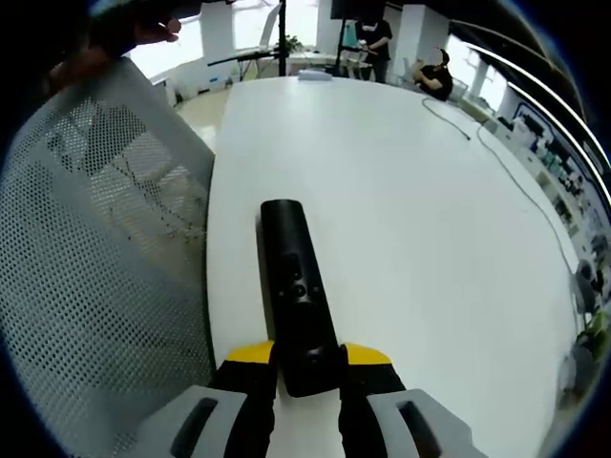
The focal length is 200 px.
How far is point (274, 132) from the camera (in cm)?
26.8
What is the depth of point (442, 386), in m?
0.101
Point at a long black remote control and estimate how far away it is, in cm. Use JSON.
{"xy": [306, 343], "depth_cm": 10.7}
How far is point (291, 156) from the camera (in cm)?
23.0
